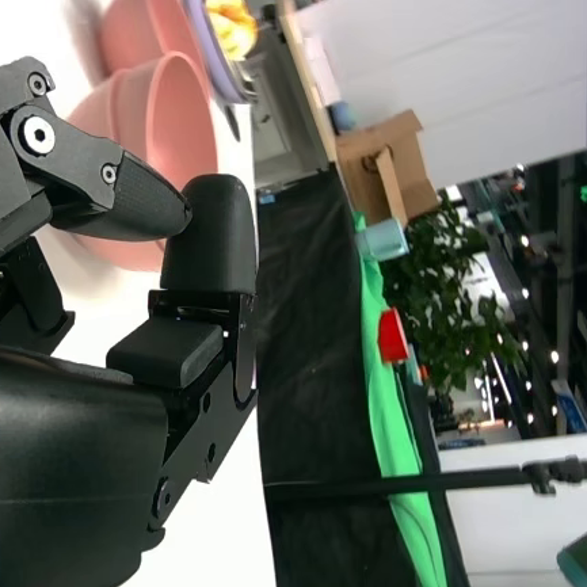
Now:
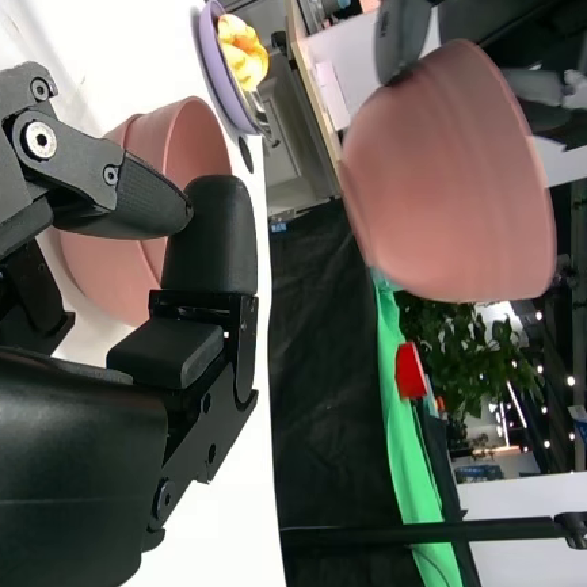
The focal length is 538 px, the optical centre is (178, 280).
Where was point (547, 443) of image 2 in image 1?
[530, 418]
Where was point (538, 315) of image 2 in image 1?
[525, 291]
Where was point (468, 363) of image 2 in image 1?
[454, 338]
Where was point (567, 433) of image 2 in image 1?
[550, 406]
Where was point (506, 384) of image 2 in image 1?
[491, 359]
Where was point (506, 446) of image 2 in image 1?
[491, 421]
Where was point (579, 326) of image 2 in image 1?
[564, 302]
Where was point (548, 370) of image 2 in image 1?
[533, 346]
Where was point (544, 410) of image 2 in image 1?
[528, 385]
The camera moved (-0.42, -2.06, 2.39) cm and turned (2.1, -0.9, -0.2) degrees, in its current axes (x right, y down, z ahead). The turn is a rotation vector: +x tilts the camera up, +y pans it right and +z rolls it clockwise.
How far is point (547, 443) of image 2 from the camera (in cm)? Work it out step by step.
Same point in image 1: (530, 418)
Lens distortion: too large to triangulate
Depth ≈ 443.0 cm
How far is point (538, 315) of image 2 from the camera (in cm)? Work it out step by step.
Same point in image 1: (525, 291)
Lens distortion: too large to triangulate
Depth ≈ 470.3 cm
